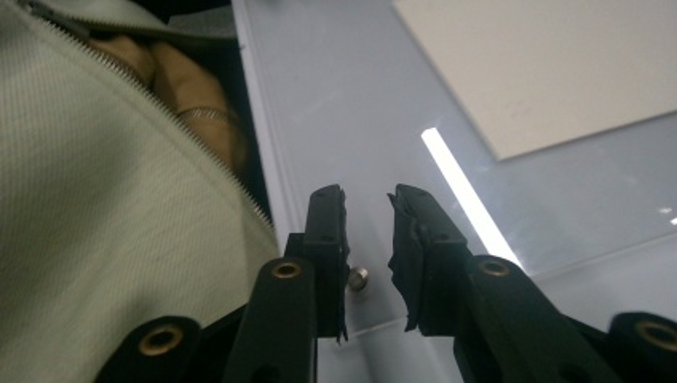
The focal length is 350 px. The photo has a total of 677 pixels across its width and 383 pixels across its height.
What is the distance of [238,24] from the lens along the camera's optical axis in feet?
0.74

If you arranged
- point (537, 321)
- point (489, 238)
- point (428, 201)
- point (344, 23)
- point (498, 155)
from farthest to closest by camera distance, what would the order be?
point (344, 23) → point (498, 155) → point (489, 238) → point (428, 201) → point (537, 321)

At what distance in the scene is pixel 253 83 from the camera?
199mm

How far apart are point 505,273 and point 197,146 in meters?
0.18

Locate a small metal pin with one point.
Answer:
[360, 278]

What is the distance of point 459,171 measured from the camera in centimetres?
17.2

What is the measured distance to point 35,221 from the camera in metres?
0.15

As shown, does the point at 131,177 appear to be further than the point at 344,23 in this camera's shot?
No

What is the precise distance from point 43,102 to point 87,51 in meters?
0.04

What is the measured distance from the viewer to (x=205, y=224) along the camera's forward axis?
185 millimetres

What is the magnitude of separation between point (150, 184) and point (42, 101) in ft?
0.20

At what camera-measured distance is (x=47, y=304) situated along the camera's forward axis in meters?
0.15

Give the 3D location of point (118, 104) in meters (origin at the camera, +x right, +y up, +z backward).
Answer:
(-0.122, 0.048, -0.192)

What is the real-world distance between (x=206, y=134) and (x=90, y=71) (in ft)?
0.23

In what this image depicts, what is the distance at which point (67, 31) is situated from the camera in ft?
0.66

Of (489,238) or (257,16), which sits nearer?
(489,238)

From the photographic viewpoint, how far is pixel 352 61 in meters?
0.21

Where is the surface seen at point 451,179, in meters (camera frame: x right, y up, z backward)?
(0.056, 0.006, -0.171)
